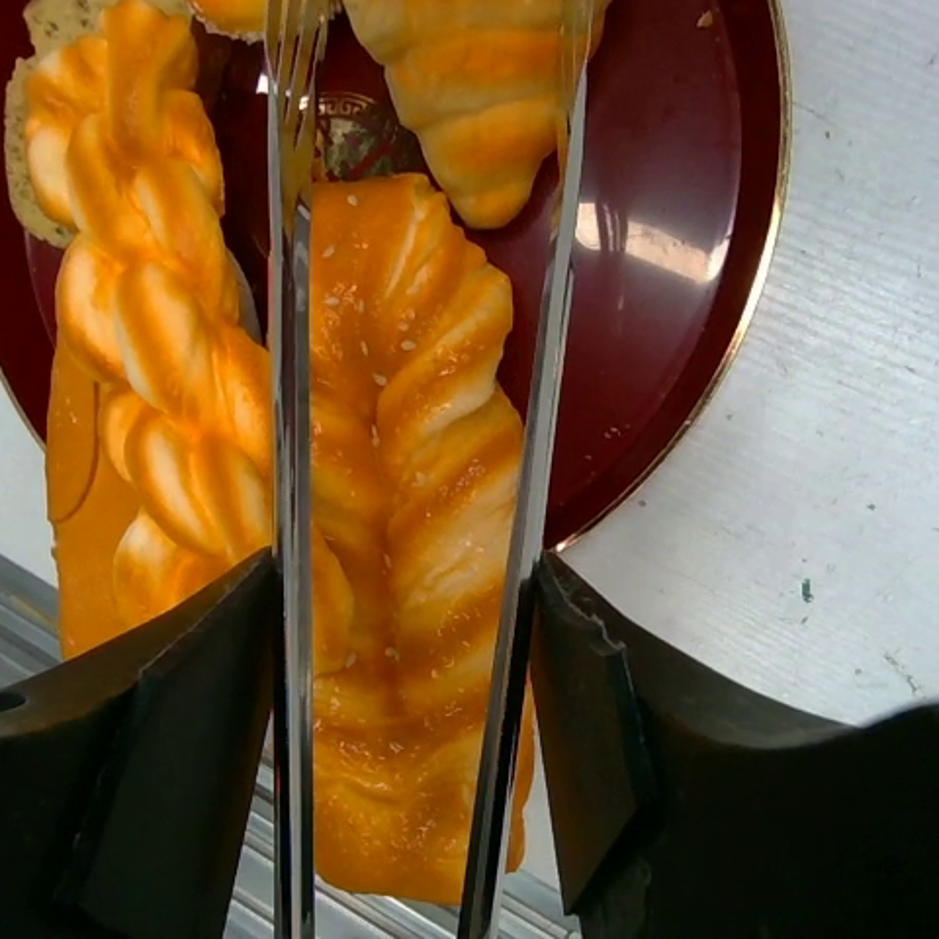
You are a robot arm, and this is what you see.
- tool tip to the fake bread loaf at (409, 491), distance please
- About 8.5 cm straight-line.
